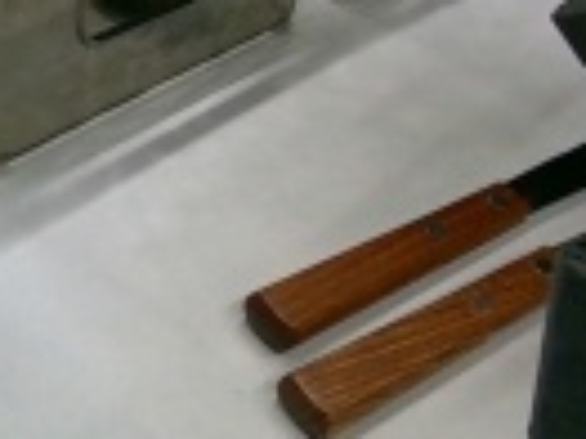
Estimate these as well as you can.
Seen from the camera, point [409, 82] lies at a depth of 34.5 centimeters.
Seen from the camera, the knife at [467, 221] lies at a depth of 28.1 centimeters.
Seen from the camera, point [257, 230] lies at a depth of 27.0 centimeters.
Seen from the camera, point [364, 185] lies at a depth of 29.7 centimeters.
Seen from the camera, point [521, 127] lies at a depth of 34.2 centimeters.
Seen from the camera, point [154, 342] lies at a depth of 23.0 centimeters.
